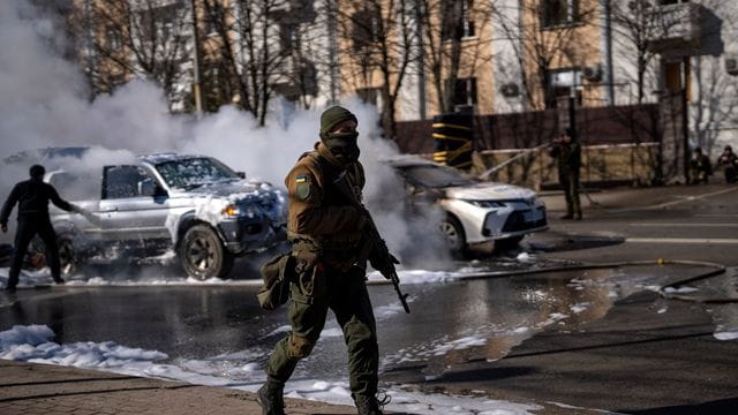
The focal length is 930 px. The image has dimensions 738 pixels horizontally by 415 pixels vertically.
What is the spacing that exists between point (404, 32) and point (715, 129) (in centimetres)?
1208

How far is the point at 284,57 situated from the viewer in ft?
80.4

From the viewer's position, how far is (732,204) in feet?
64.6

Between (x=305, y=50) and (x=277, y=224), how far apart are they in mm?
16831

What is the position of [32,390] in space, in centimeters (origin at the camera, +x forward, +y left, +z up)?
(670, 241, -131)

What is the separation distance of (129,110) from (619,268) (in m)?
9.95

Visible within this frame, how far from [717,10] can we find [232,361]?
26274 millimetres

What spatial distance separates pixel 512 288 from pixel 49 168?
26.1ft

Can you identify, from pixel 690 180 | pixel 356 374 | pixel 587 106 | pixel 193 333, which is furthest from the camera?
pixel 587 106

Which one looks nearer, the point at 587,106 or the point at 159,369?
the point at 159,369

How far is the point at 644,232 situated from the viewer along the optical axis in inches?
597

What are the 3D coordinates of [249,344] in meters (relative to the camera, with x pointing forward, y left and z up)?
(8.52, 1.09, -1.25)

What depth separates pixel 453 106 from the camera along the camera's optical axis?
2733 cm

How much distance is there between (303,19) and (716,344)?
19.9 meters

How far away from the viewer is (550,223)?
18047 mm

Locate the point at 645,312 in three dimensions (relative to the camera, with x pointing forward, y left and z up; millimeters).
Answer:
(8602, -2545, -972)

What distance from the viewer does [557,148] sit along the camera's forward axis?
18.5 metres

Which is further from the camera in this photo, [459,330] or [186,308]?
[186,308]

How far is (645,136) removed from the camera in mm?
26156

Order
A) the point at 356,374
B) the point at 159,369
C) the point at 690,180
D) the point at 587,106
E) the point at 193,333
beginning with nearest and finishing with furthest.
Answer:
the point at 356,374
the point at 159,369
the point at 193,333
the point at 690,180
the point at 587,106

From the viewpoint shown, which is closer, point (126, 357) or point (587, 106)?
point (126, 357)

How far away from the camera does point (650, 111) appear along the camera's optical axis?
85.6 ft

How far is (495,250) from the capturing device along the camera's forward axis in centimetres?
1388
